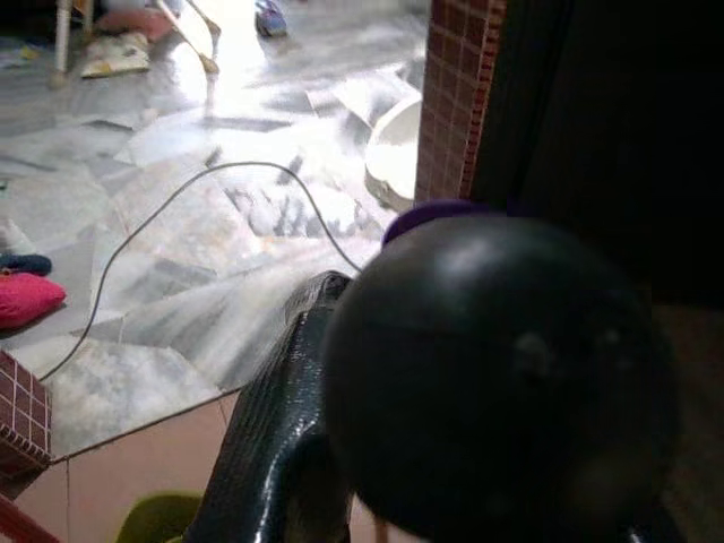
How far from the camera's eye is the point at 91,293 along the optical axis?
1170 millimetres

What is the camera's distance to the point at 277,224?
52.31 inches

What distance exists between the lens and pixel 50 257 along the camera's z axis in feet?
4.15

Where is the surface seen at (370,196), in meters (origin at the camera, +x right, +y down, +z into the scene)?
(0.025, -0.219, 1.406)

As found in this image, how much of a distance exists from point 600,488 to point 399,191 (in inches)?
49.46

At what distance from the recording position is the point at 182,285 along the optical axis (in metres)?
1.18

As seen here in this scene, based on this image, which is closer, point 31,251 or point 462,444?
point 462,444

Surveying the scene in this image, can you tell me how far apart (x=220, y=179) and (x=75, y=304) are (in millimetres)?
573

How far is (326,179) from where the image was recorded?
147.4 cm

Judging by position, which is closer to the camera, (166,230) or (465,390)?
(465,390)

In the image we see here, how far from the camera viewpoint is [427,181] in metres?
1.03

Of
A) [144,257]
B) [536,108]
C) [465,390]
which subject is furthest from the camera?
[144,257]

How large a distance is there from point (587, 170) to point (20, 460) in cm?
118.3

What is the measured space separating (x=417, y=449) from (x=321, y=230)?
124.6 cm

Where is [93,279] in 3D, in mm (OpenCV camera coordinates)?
(-705, 31, 1200)

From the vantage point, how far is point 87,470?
87.4cm

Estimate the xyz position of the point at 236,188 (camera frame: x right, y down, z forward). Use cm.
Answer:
(-39.7, -25.2, 145.5)

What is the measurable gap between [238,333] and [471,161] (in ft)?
2.10

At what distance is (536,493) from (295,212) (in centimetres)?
132.5

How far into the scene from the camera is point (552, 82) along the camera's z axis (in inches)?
29.95

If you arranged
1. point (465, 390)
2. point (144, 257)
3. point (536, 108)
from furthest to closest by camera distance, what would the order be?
1. point (144, 257)
2. point (536, 108)
3. point (465, 390)

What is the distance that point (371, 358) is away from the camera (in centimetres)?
7.8
